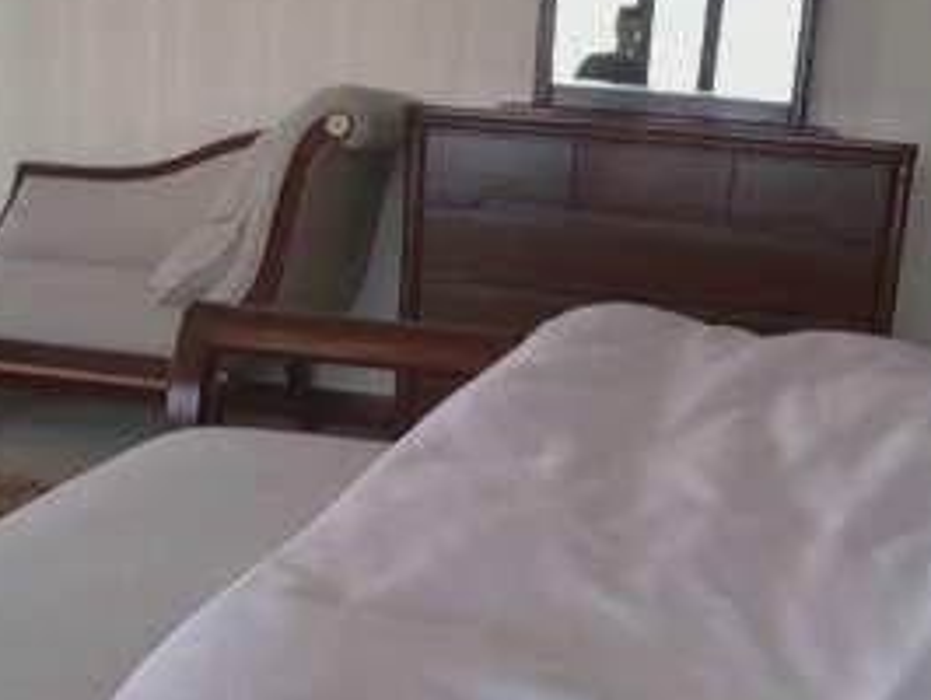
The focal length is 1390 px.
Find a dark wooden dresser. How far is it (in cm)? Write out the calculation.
Location: (540, 215)
Opposite edges: (409, 217), (902, 230)
Apparent size = sqrt((902 - 409)^2 + (230 - 217)^2) = 493 px
Physical size ≈ 112.5 cm
Distance from the camera = focal length * physical size / apparent size = 1390 * 112.5 / 493 = 317.2 cm
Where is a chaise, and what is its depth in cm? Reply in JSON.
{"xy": [96, 253], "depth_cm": 366.1}
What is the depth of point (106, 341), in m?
3.071
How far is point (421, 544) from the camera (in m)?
0.676
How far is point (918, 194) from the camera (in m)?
3.521
